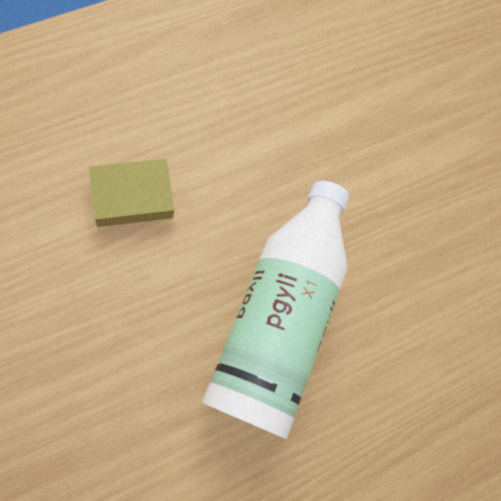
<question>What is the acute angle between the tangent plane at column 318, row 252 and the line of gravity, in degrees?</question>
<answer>88 deg.</answer>
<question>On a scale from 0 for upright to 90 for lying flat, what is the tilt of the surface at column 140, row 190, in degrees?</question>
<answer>90 deg.</answer>
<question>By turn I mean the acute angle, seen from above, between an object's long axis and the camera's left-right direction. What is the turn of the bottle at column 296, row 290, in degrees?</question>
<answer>68 deg.</answer>
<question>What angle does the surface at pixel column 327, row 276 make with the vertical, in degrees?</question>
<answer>64 deg.</answer>
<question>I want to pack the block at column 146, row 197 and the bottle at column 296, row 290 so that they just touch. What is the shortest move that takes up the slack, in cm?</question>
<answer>8cm.</answer>
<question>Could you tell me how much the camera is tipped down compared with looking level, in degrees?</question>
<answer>73 deg.</answer>
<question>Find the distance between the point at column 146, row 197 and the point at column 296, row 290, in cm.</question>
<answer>14cm.</answer>
